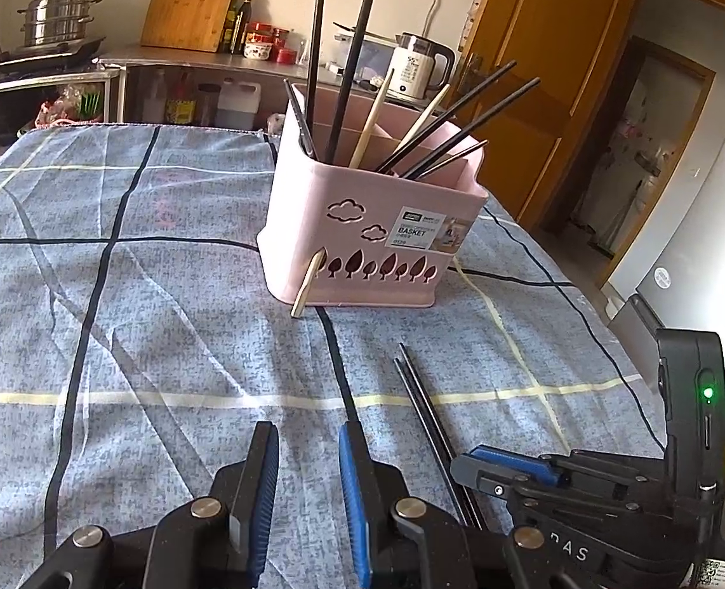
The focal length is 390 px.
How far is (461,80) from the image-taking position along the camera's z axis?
1.31 metres

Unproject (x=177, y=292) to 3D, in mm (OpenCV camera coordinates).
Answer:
(-127, -3, 249)

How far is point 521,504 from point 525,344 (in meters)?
0.21

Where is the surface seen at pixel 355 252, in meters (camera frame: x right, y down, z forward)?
(-0.005, -0.030, 0.280)

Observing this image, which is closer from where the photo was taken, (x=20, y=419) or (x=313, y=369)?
(x=20, y=419)

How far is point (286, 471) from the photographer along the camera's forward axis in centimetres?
18.3

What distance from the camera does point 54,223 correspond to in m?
0.26

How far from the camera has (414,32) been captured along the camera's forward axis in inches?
57.28

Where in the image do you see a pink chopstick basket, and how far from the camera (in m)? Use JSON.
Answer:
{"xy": [368, 231], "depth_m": 0.269}

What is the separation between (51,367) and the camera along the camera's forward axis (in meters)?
0.17

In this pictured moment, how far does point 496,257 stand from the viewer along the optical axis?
464mm

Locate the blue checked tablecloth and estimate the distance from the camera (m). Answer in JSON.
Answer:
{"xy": [127, 332], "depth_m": 0.209}

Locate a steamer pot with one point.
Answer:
(57, 18)

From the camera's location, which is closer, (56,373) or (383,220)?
(56,373)

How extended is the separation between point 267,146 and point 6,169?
1.167 ft

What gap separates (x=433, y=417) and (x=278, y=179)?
8.16 inches

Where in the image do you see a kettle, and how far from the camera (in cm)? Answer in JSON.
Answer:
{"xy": [419, 66], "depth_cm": 115.0}

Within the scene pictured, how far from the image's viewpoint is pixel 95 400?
16.9 centimetres

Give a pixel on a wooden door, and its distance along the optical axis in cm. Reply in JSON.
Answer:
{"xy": [558, 47], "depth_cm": 127.3}

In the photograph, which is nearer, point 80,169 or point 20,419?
point 20,419

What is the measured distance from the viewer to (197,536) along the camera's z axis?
0.199 ft

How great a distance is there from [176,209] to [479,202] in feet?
0.86
